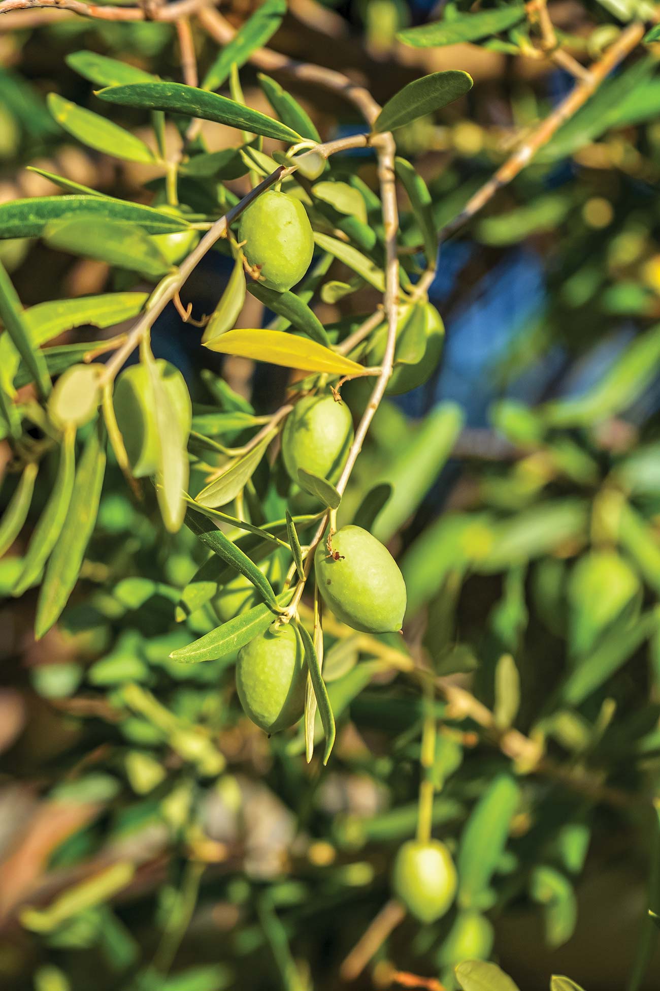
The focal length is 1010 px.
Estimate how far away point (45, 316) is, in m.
0.212
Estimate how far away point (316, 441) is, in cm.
22.7
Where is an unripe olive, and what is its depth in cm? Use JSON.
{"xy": [143, 412], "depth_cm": 19.0}
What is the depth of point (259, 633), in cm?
21.9
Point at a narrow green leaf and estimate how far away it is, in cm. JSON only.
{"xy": [72, 534], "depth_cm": 21.1}
